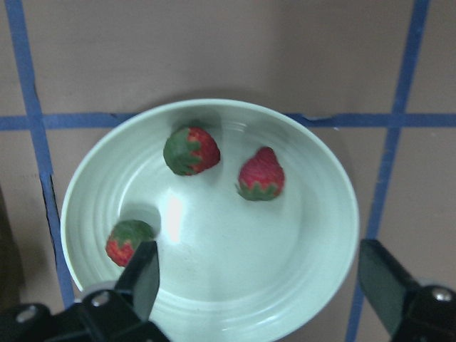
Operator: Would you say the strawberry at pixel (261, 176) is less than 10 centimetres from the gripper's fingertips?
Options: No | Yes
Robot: Yes
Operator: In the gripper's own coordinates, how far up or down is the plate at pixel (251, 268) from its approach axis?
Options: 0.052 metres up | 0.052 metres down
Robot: 0.052 metres down
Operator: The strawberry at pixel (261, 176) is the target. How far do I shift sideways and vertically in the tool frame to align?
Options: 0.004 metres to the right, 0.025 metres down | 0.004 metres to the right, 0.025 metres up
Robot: 0.004 metres to the right, 0.025 metres up
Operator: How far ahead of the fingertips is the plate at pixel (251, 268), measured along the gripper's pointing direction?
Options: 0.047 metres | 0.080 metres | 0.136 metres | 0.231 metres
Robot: 0.080 metres
